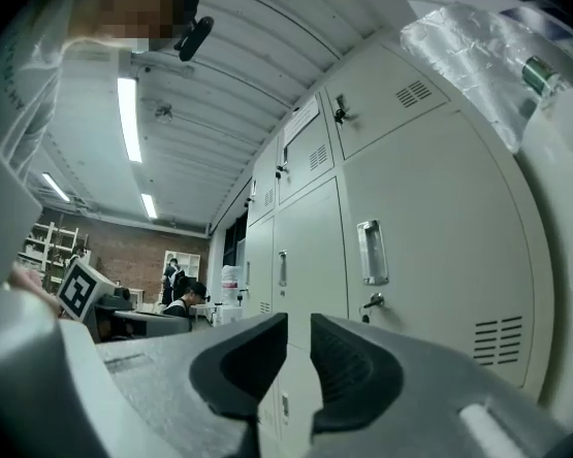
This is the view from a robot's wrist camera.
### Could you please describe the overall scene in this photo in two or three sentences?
The photo shows an indoor workspace seen through a wide-angle lens, with tall pale metal cabinets filling the right side and dark gripper fingers at the bottom. In the background there are people near a brick wall and shelves. Long strip lights hang from a white, ridged ceiling.

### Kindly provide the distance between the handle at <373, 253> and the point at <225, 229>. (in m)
About 4.57 m apart.

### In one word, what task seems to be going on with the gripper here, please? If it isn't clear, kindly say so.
Unclear

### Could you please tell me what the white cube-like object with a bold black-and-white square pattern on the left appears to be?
A fiducial marker cube

